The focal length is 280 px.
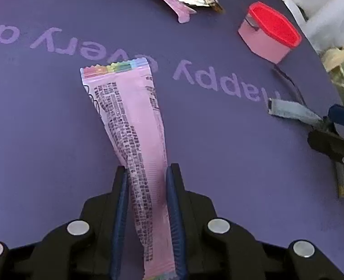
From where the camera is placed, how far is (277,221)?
0.179 meters

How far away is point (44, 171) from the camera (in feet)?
0.447

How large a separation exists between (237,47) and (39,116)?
0.668 feet

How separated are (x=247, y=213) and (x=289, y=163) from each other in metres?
0.066

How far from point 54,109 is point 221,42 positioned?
178 mm

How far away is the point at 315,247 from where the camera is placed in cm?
6.9

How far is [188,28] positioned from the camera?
25.2cm

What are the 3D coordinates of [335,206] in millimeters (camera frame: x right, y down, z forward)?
(144, 62, 211)

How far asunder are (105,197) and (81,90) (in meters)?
0.098

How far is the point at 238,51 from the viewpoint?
10.44 inches

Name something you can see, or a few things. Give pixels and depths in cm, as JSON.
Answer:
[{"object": "long pink wrapper", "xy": [131, 132], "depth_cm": 12.9}]

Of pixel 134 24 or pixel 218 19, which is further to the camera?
pixel 218 19

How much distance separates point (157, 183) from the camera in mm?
125

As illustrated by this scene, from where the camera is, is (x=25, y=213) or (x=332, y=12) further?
(x=332, y=12)

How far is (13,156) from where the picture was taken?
0.132m

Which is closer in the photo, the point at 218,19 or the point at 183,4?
the point at 183,4

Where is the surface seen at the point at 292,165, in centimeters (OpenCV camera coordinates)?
(9.9, 2.3, 21.3)

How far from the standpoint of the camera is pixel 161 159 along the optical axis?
12.8cm
